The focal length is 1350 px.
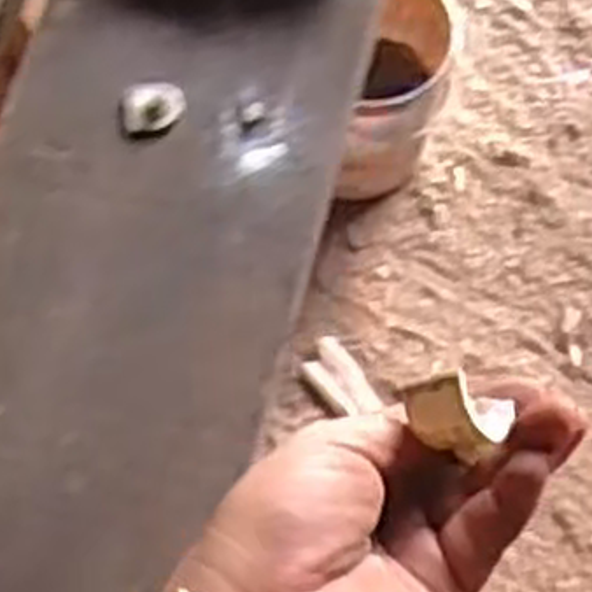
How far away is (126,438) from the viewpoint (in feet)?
1.640

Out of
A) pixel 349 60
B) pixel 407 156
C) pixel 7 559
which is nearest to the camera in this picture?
pixel 7 559

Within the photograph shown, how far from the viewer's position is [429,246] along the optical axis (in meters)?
1.446

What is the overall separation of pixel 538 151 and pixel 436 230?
14.7cm

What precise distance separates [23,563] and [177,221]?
0.151 m

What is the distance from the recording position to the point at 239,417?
0.509 meters

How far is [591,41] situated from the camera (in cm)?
156.6

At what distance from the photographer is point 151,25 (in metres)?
0.578

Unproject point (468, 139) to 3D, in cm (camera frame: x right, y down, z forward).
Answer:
(18.6, -16.9, 149.8)

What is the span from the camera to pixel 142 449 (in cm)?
49.8

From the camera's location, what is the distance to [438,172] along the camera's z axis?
4.860ft

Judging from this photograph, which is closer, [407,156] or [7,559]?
[7,559]

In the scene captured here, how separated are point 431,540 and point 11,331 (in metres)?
0.203

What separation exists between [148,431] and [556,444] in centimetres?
17.5

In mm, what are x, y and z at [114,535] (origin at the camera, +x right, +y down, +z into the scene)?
(-66, 87, 484)

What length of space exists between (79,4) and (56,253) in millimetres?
114

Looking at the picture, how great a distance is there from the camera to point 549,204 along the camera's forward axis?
1.463 m

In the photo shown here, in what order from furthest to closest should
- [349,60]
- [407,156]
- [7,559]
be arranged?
[407,156]
[349,60]
[7,559]

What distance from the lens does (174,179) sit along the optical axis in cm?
55.2

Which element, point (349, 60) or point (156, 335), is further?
point (349, 60)

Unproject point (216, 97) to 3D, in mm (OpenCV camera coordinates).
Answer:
(-34, -83, 567)

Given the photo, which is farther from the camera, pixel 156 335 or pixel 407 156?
pixel 407 156

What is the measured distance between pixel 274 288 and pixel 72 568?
0.135m
